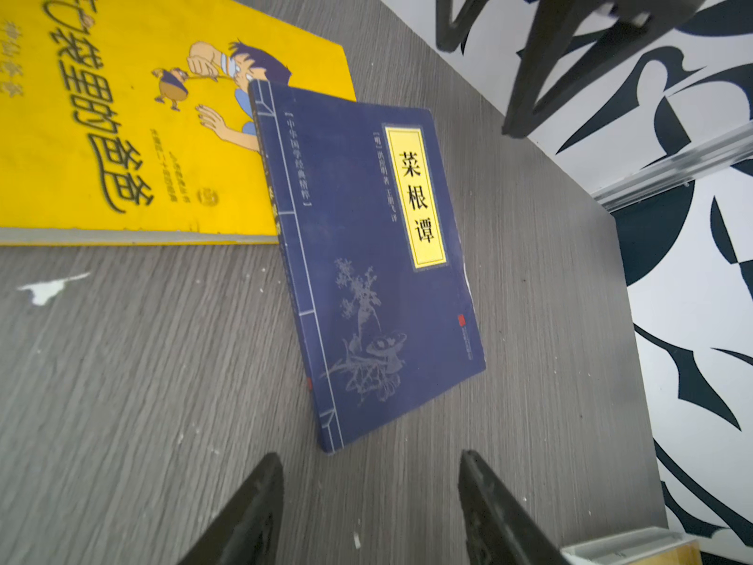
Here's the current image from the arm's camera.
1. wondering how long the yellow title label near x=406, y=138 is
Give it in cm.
about 9.3 cm
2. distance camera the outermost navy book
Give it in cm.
about 19.5 cm
